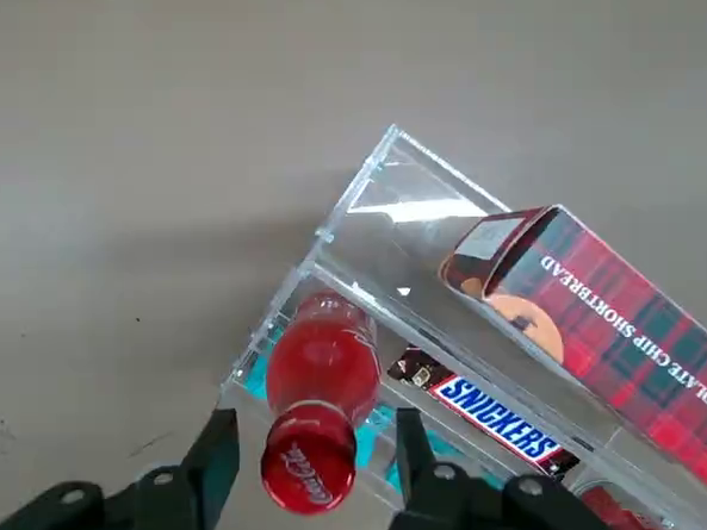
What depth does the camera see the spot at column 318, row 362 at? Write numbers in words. eighteen centimetres
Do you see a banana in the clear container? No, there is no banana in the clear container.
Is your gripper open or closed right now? My gripper is open, with its two fingers apart.
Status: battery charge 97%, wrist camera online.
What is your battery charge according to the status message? My battery charge is 97%.
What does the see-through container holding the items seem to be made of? It seems to be made of clear plastic.
